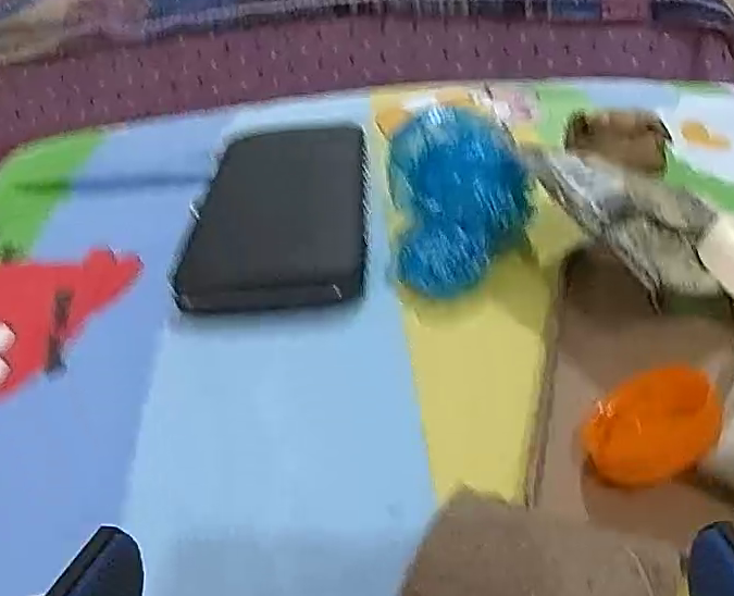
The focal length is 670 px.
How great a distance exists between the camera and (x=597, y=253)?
0.275 meters

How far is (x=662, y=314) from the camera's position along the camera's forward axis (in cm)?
24.0

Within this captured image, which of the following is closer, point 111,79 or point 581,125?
point 581,125

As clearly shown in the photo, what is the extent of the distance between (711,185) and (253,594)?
1.014 ft

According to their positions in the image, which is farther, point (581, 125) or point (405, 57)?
point (405, 57)

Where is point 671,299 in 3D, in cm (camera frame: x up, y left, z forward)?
(0.1, -11.9, 24.6)

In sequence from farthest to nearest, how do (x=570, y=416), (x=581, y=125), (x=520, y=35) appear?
(x=520, y=35), (x=581, y=125), (x=570, y=416)

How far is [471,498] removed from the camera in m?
0.143

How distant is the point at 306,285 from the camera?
10.26 inches

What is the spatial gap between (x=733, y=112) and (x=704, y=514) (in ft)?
1.175

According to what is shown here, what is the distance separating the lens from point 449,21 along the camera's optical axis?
3.336ft

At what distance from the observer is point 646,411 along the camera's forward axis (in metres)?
0.178

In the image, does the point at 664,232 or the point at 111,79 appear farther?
the point at 111,79

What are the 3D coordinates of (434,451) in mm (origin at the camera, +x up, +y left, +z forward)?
(-47, -20, 200)

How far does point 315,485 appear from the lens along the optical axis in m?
0.193

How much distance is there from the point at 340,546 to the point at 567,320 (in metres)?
0.121

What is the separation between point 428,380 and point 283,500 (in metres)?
0.067

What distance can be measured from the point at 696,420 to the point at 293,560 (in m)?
0.118

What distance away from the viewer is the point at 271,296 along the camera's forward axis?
260 millimetres

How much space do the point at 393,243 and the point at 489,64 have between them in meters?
0.859

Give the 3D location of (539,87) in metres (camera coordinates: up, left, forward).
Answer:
(0.145, -0.115, 0.432)

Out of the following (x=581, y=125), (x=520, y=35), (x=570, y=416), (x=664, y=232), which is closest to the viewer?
(x=570, y=416)

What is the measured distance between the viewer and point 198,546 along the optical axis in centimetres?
17.8
